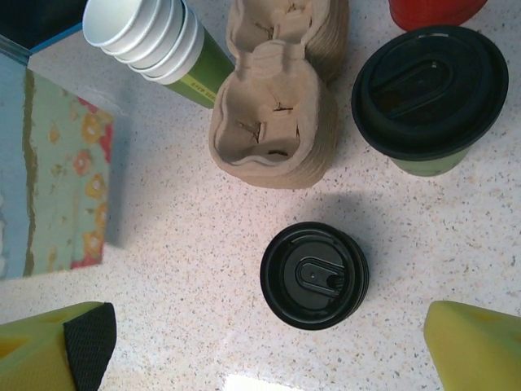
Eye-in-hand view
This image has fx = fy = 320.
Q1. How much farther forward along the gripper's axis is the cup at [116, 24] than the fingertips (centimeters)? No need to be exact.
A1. 26 cm

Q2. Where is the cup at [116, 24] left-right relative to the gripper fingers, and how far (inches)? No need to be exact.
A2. 5 in to the left

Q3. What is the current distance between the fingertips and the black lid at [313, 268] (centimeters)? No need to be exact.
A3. 20 cm

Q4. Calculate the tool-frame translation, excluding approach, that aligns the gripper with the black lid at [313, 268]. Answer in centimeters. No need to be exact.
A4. 4 cm to the right / 11 cm down

